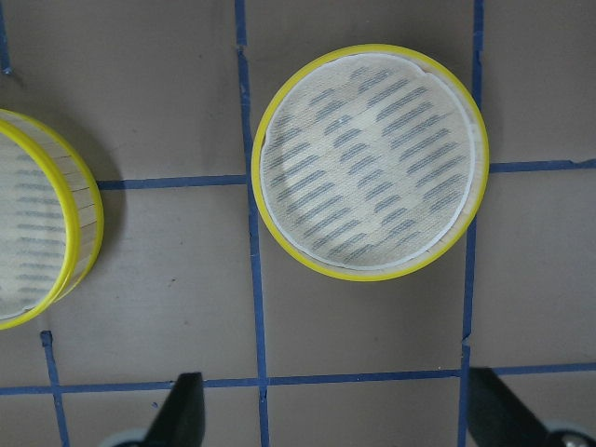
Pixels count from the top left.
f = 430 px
Q1. Tell me the distance from the viewpoint to point (60, 16). (Unit: cm) Just the number.
A1. 43.4

Q2. Compute the norm of the vector from point (60, 16) to point (77, 35). (Unit: cm) Just the number.
A2. 2.5

Q3. How far does point (103, 233) lie from the point of view of this shot? (Unit: cm) Just the number.
A3. 47.7

Q4. From this vantage point, how far off is point (345, 269)? (Unit: cm) Just the number.
A4. 44.5

Q5. Is it the case that point (101, 78) lies farther from the camera than point (383, 417)? Answer yes or no.
A5. No

Q6. How far apart are point (383, 417) and point (103, 233) in real space, point to point? (Unit: cm) Just the number.
A6. 38.8

Q7. So how far is point (231, 223) from point (345, 269)? (Unit: cm) Just the number.
A7. 13.4

